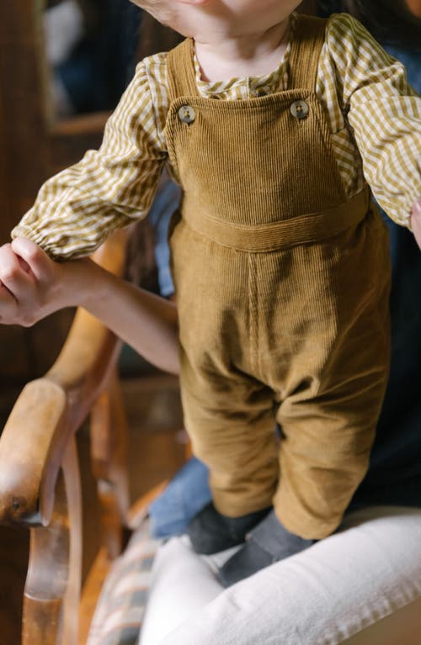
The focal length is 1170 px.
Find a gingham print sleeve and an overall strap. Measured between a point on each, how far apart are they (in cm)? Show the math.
Gingham print sleeve: at (101, 181), depth ≈ 111.1 cm
Overall strap: at (306, 52), depth ≈ 105.5 cm
Gap across the image ≈ 21.9 cm
Depth gap = 111.1 - 105.5 = 5.6 cm
Total distance = √(gap across the image² + depth gap²) = √(21.9² + 5.6²) = 22.6 cm
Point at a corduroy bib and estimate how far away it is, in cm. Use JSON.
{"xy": [275, 294], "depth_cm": 112.1}
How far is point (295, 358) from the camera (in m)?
1.167
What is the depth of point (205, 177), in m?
1.090
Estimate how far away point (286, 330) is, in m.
1.144
